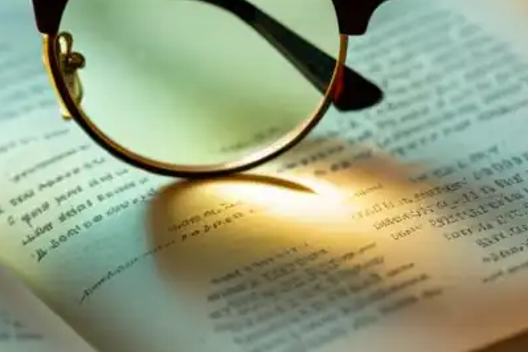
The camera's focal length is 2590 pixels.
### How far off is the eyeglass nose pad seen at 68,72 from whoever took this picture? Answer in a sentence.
The range from the camera to the eyeglass nose pad seen at 68,72 is 17.5 inches.

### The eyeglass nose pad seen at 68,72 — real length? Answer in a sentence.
End to end, the eyeglass nose pad seen at 68,72 spans about 0.6 inches.

